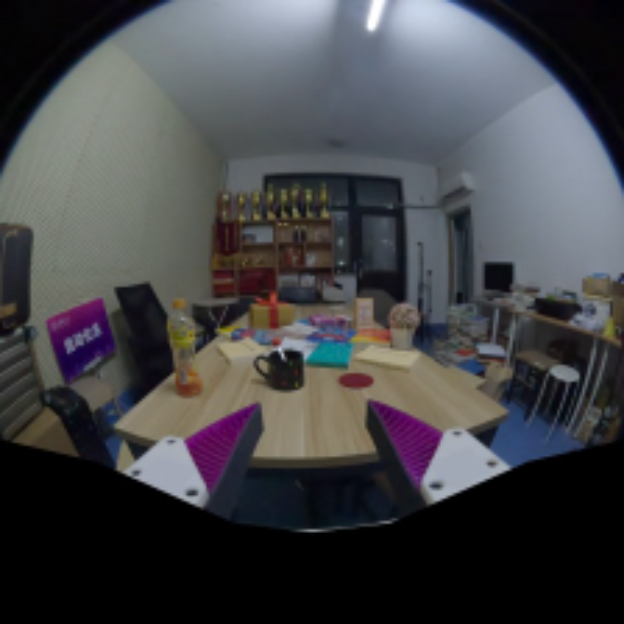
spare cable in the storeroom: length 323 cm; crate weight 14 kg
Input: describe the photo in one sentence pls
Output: A fisheye view from a gripper facing a cluttered wooden table in an office-like room, with a shelf of trophies at the back.
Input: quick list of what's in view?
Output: table, mug, drink bottle, books, chairs, trophies, shelf, monitor, stool
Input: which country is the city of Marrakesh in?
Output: Morocco
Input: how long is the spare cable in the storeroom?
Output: The spare cable is 323 cm long.
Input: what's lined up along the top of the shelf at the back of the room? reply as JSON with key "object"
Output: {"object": "trophies"}
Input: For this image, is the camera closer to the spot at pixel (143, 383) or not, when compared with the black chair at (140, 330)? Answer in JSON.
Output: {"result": false}
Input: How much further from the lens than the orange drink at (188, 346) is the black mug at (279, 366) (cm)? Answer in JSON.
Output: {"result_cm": 7.9}
